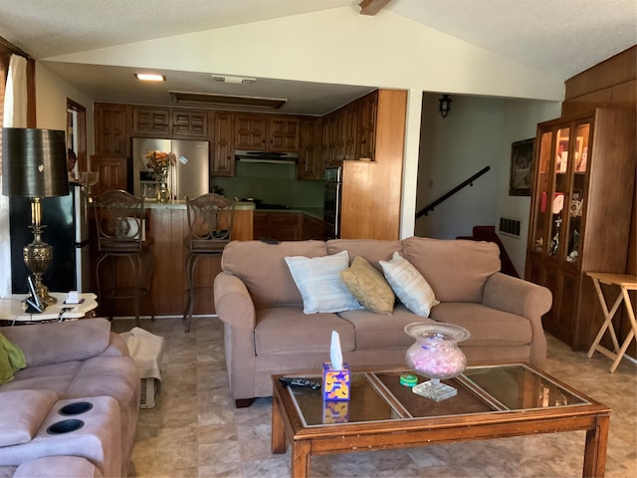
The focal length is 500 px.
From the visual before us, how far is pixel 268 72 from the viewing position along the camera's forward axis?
4.46 meters

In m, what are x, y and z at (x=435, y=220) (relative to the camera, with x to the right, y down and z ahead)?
(1.67, -0.26, 7.23)

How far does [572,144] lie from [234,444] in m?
3.59

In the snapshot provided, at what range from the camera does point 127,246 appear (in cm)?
414

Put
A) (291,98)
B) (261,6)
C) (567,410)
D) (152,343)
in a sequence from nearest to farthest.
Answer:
1. (567,410)
2. (152,343)
3. (261,6)
4. (291,98)

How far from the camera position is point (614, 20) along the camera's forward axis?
3.69m

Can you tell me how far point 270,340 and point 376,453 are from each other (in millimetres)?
830

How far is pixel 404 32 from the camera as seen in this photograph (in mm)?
4688

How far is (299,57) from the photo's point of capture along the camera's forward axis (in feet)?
14.8

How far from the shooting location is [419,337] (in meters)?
2.22

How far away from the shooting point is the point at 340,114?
6.19 metres

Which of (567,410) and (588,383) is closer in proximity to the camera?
(567,410)

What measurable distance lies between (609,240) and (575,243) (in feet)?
0.83

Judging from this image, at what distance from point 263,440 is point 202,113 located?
519 cm

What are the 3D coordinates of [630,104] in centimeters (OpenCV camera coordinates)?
(249, -107, 402)

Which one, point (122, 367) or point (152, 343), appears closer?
point (122, 367)

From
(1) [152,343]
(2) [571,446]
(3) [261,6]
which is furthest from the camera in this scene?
(3) [261,6]

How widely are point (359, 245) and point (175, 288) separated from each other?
1964 mm

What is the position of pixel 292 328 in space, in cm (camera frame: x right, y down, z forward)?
(-15, 51, 291)

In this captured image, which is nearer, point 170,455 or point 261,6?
point 170,455

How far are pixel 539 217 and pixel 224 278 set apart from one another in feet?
10.4

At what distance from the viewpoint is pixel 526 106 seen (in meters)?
5.68

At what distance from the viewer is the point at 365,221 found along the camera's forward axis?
197 inches
